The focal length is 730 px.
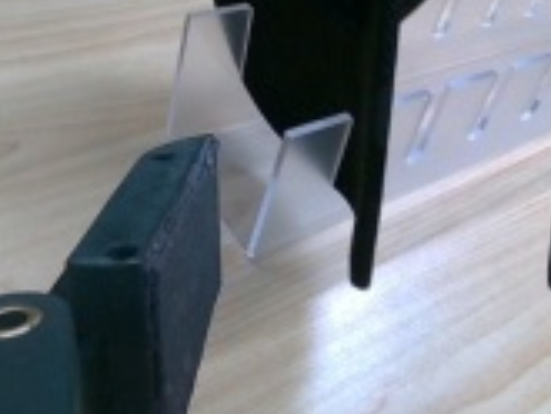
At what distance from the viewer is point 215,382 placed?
0.797ft

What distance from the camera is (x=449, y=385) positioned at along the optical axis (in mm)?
261

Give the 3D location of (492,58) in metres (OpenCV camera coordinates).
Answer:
(0.127, -0.087, 0.414)

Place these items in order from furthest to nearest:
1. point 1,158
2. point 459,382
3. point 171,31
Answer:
point 171,31
point 1,158
point 459,382

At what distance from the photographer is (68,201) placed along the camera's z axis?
27.7 cm

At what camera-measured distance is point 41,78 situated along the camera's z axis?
317 mm

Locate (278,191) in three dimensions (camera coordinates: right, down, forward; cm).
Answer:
(0.1, -0.6, 25.2)

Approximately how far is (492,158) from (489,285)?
3.06 inches

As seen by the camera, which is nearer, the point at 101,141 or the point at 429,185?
the point at 101,141

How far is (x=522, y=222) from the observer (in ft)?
1.07

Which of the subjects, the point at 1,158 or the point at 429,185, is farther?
the point at 429,185

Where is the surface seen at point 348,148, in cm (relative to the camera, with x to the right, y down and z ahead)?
(2.6, -2.1, 25.3)

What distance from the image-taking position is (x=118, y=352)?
0.07 meters

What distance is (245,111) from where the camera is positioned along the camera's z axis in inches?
12.40

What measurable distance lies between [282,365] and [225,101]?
0.11 metres

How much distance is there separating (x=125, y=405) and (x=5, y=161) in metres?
0.23

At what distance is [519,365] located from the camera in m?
0.27

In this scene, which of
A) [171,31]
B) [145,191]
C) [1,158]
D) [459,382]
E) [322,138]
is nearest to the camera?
[145,191]

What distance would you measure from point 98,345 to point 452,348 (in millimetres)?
219

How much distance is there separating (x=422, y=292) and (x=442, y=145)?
63 millimetres

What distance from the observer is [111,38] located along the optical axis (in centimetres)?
34.6

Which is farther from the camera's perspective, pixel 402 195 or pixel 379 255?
pixel 402 195

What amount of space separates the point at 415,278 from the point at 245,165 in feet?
0.28
